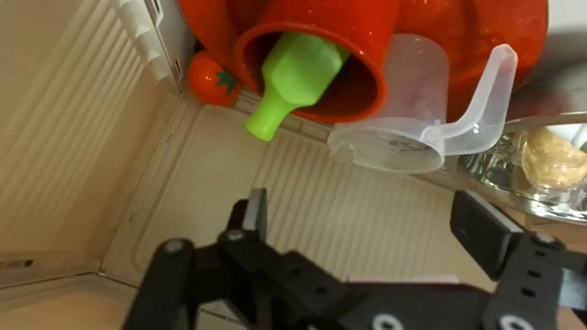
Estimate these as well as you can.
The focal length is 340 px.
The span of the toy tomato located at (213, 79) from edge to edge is 6 cm.
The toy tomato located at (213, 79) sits 34 cm from the camera.
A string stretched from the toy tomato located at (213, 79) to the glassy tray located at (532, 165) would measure 28 cm.
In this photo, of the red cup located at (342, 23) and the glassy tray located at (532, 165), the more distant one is the glassy tray.
